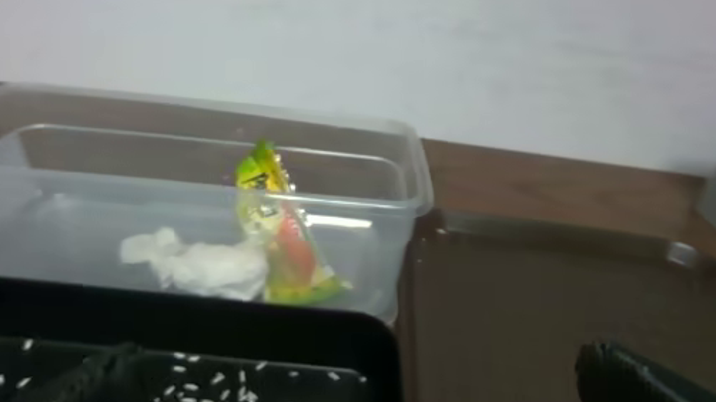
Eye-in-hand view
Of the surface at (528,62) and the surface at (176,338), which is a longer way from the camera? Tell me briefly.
The surface at (528,62) is further.
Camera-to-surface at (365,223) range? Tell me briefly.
About 28.1 cm from the camera.
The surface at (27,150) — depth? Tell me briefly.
It's 36.7 cm away.
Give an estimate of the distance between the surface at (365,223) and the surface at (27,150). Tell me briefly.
They're about 28.6 cm apart.
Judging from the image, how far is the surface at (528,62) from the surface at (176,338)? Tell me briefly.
It's about 49.0 cm.
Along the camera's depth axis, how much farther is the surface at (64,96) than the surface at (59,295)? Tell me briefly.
Just about 8.8 cm.
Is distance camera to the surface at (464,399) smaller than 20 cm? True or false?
False.
